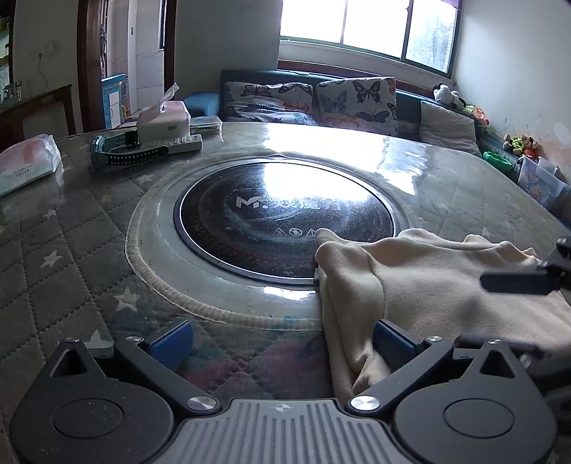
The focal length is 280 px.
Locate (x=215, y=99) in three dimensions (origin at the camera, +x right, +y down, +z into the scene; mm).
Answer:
(-431, -829, 1562)

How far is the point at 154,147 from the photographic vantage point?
0.364 meters

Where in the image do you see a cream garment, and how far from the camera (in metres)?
(445, 288), 0.173 metres

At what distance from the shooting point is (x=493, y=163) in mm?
1678

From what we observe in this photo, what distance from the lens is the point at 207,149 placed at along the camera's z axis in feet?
1.357

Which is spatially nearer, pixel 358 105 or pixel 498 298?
pixel 498 298

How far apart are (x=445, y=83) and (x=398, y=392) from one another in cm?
349.2

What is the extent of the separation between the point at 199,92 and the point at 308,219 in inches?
75.27

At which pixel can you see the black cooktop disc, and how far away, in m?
(282, 220), 0.272 m

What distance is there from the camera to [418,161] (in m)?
0.485

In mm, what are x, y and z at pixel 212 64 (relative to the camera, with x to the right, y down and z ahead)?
(-527, -1247, 1751)

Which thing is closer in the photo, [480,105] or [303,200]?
[303,200]

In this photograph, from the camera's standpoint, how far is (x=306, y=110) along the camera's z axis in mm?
1818

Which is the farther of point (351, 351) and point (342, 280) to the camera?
point (342, 280)

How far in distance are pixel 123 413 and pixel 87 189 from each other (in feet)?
1.127

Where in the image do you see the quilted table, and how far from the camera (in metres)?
(56, 254), 0.193 metres

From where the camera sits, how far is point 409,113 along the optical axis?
6.419 feet

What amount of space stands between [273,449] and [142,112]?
1.728 feet

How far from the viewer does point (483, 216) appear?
0.335 metres

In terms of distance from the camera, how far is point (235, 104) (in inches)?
65.87
